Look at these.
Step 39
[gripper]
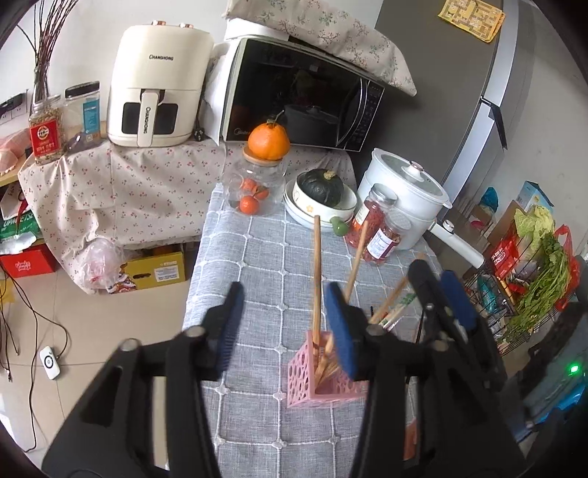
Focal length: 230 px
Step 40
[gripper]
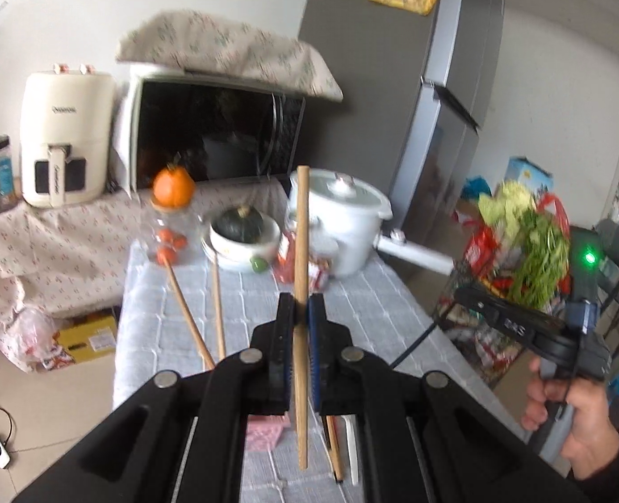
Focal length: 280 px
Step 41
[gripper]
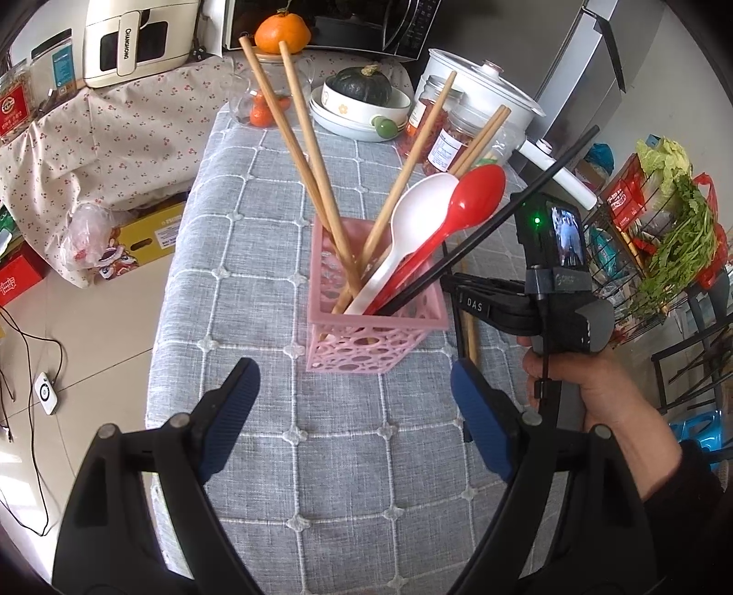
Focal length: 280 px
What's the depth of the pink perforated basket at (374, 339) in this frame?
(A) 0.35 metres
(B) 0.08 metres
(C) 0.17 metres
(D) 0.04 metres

C

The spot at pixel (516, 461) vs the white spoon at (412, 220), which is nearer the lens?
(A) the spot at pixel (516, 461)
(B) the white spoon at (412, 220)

A

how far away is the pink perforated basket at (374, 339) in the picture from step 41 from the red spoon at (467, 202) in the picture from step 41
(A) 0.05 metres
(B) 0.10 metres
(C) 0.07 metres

B

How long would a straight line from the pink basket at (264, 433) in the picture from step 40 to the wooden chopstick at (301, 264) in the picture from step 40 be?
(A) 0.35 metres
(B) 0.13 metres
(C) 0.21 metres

C

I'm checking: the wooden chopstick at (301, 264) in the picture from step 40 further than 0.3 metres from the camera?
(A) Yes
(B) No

B

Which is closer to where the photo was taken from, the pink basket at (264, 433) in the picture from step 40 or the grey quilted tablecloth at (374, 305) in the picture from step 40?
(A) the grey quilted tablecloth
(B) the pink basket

B

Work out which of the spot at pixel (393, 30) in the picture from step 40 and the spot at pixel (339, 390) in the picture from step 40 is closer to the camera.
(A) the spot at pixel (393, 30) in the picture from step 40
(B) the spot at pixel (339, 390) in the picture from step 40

B

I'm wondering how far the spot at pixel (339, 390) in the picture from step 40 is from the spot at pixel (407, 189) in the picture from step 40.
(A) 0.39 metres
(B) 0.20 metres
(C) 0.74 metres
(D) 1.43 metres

C

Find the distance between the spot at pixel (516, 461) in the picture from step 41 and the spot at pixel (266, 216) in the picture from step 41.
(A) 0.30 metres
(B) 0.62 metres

A

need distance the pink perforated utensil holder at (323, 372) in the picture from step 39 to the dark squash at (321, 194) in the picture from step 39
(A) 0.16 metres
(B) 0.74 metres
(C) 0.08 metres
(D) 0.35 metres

D

